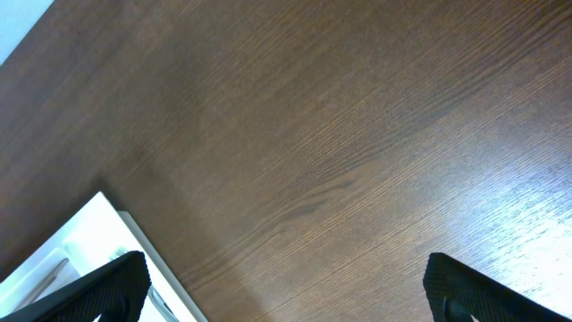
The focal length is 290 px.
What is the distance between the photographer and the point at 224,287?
0.36 metres

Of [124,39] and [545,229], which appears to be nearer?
[545,229]

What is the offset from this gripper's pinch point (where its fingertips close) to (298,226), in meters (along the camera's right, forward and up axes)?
(0.017, 0.244, -0.043)

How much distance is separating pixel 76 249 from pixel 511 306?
43.8cm

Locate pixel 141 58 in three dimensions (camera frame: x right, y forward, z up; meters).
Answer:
(-0.178, 0.361, 0.127)

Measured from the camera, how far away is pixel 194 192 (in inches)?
14.25

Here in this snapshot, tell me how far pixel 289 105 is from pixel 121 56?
0.742 feet

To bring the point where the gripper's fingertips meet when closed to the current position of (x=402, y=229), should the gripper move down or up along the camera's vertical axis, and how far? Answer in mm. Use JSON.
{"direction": "down", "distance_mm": 41}

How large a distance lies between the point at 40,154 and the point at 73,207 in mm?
90

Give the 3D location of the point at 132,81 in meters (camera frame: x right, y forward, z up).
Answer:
(-0.192, 0.367, 0.099)

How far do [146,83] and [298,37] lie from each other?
0.648 feet

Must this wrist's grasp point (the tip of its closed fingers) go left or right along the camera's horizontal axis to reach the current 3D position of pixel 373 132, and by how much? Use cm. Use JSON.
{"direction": "right", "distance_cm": 9.7}

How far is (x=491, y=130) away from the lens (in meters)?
0.29

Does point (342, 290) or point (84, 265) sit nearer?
point (342, 290)

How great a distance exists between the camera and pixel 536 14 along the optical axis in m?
0.27

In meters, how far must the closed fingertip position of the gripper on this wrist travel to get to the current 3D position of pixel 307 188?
0.24

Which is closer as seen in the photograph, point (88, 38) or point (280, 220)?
point (280, 220)

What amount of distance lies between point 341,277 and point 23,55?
0.51 m

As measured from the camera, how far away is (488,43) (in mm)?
284

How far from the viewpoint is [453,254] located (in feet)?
1.01

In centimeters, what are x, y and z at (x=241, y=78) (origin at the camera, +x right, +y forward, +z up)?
(-4.9, 33.8, 9.5)

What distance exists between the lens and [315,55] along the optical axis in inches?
12.56

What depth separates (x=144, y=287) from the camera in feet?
0.31

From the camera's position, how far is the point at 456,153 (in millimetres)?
299

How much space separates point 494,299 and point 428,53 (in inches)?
11.39
